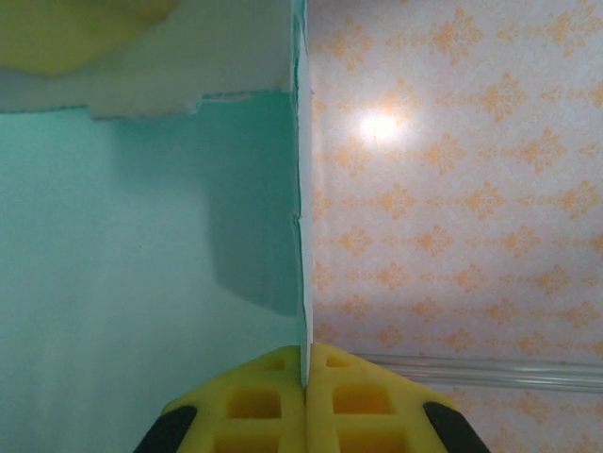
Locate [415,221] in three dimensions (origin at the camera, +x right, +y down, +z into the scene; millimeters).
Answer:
(166, -3, 558)

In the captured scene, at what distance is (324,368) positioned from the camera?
76 millimetres

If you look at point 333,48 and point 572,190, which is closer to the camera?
point 333,48

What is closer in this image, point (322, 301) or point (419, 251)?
point (419, 251)

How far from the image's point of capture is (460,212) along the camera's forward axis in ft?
1.770

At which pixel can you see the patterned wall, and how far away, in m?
[452,189], 0.522 m

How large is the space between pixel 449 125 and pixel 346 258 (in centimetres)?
25.7

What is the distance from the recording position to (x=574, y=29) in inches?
15.96

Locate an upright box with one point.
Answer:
(141,264)

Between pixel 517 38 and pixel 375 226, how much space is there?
0.979ft

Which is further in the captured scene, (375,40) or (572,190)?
(572,190)

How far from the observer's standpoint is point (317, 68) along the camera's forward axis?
1.515 feet

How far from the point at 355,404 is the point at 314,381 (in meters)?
0.012

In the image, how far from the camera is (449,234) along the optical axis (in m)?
0.561

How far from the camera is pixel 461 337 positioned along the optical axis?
667 millimetres

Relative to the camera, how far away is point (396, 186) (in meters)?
0.532

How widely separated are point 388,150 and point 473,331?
378mm

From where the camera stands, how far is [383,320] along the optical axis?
671 mm

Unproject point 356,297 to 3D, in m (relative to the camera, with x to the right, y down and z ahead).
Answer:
(0.091, 0.131, 0.652)
